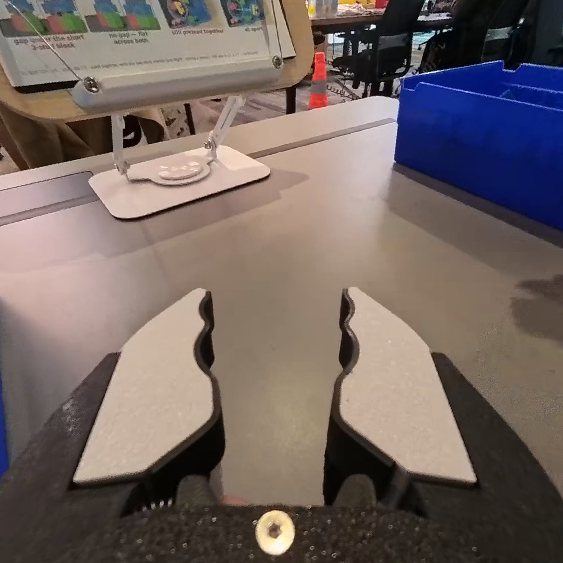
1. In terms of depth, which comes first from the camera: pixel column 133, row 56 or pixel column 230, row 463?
pixel column 230, row 463
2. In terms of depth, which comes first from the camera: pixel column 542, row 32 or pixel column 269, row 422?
pixel column 269, row 422
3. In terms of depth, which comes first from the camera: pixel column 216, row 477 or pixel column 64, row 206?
pixel column 216, row 477
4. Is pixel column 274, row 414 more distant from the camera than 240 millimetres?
no
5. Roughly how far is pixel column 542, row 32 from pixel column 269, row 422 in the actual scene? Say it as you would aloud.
two thousand four hundred eight millimetres
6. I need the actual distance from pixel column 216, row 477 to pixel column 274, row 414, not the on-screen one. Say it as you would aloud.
forty-eight millimetres
